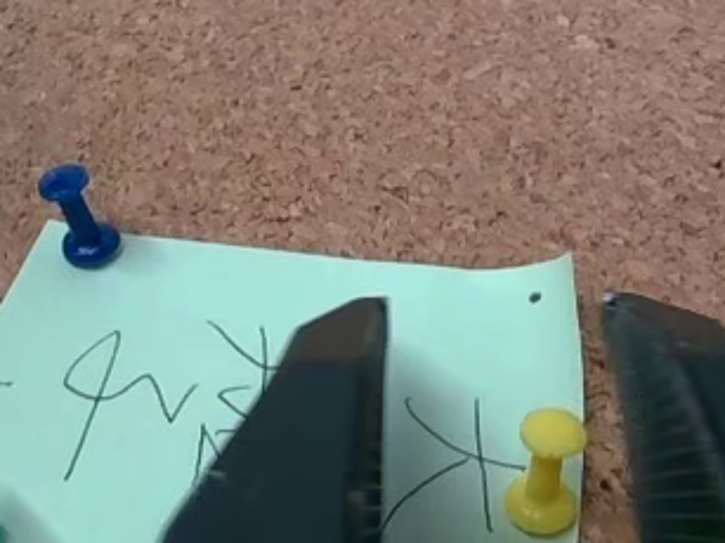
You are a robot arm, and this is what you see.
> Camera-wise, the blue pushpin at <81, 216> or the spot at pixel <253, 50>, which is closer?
The blue pushpin at <81, 216>.
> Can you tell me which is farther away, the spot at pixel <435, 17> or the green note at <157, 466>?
The spot at pixel <435, 17>.
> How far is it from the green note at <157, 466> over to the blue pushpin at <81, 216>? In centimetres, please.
About 3.7 centimetres.
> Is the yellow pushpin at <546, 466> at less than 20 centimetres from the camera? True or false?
True.
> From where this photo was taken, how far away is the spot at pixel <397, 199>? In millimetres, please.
About 136 millimetres.
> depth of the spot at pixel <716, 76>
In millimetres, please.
About 148 millimetres.
